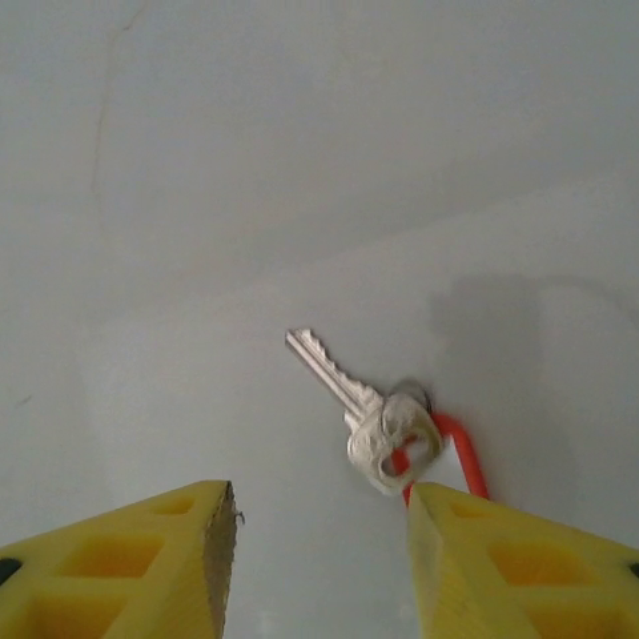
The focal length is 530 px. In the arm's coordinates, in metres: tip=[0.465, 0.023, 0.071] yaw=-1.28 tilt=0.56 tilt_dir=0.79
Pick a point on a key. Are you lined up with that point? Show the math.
Key: at (350, 392)
Spot straight below the gripper: (376, 444)
Offset right in the image ≈ -0.007 m
Offset up in the image ≈ 0.014 m
Image right, in the arm's axes = (cos(yaw), sin(yaw)) = (cos(-1.28), sin(-1.28)) = (0.287, -0.958)
Image up, in the arm's axes = (-sin(yaw), cos(yaw)) = (0.958, 0.287)
Move = offset right × image right + offset up × image up = -0.007 × (0.287, -0.958) + 0.014 × (0.958, 0.287) = (0.011, 0.011) m
Target = tip + move = (0.465, 0.023) + (0.011, 0.011) = (0.476, 0.034) m
Distance to move = √(0.011² + 0.011²) = 0.016 m
Lined up (within 0.02 m)? 0.016 < 0.02, so yes
